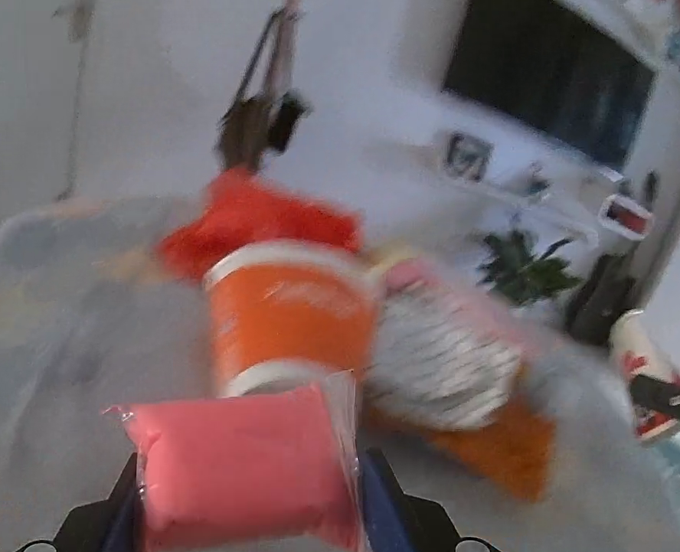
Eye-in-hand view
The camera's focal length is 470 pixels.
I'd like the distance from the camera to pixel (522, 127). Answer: 1810mm.
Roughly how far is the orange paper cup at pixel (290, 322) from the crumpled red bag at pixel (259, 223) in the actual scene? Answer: 111mm.
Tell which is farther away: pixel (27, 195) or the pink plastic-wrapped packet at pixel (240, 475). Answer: Pixel (27, 195).
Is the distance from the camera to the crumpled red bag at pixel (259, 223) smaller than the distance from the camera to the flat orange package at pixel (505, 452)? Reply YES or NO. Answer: NO.
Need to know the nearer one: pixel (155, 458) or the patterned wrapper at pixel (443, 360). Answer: Pixel (155, 458).
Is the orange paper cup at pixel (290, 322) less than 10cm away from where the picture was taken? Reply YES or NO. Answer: NO.
